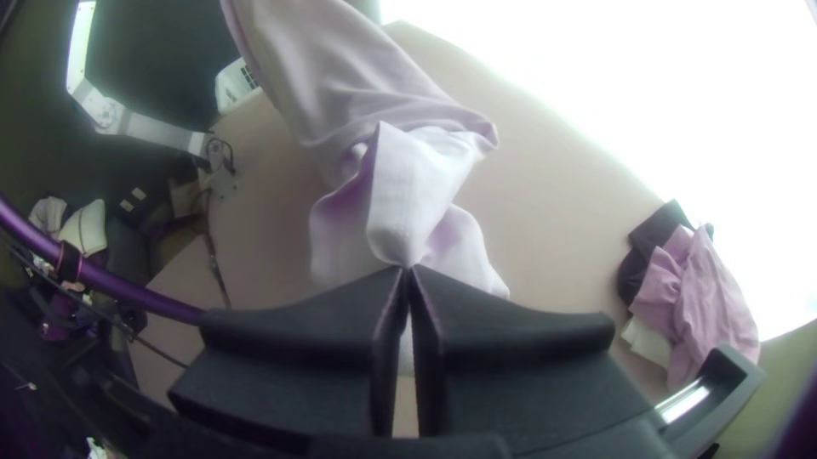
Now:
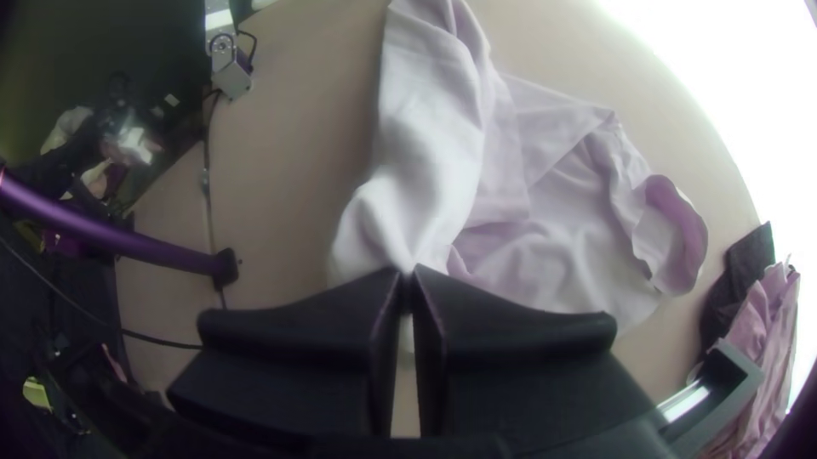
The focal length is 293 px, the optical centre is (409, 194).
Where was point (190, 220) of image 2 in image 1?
[206, 297]
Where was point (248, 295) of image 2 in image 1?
hidden
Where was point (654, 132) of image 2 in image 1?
[546, 168]
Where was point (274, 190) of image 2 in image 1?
[277, 265]
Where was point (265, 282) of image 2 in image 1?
hidden
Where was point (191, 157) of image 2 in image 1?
[195, 247]
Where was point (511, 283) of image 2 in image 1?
hidden
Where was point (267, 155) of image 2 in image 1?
[265, 240]
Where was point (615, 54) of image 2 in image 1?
[511, 116]
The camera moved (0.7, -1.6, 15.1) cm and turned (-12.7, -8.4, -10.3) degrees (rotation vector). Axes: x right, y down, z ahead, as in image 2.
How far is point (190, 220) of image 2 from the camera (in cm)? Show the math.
Same point in image 1: (206, 297)
Lens distortion: too large to triangulate
Depth by eye ~ 37.1 cm
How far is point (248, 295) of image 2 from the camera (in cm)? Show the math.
Same point in image 1: hidden, so can't triangulate
Depth by eye ~ 30.9 cm
